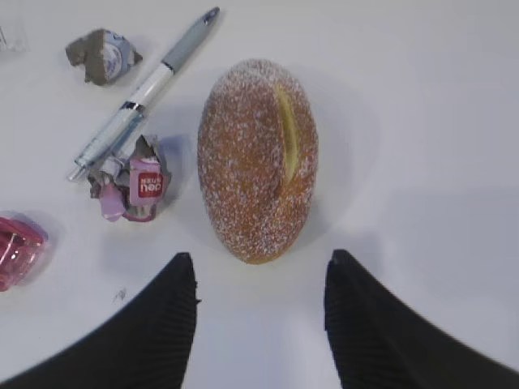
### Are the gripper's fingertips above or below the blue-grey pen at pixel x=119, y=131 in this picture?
below

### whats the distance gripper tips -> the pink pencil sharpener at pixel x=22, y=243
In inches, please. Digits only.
7

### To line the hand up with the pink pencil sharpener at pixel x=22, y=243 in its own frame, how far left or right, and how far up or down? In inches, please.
left 5, then down 2

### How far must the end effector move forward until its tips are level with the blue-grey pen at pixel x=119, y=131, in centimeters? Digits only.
14

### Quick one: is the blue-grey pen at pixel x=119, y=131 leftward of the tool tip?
yes

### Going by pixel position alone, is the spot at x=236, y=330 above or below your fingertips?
below

